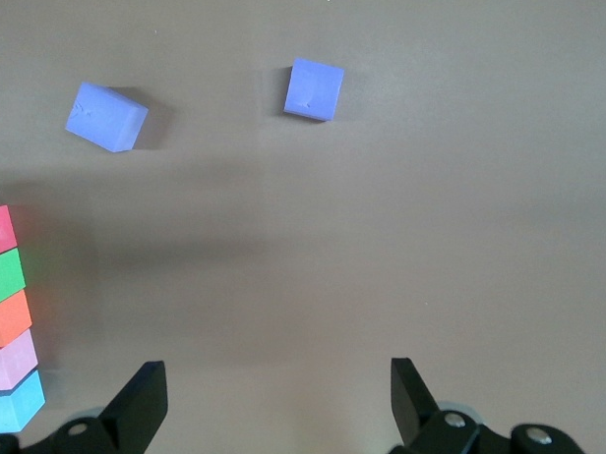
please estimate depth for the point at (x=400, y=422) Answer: 0.134 m
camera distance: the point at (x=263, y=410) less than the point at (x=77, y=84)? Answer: no
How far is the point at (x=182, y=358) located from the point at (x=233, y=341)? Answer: 0.085 m
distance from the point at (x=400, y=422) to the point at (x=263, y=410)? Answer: 0.550 m
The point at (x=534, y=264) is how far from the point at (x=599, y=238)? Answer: 0.105 m
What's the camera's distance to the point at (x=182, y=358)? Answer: 0.592 m
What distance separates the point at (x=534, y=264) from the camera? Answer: 0.581 m
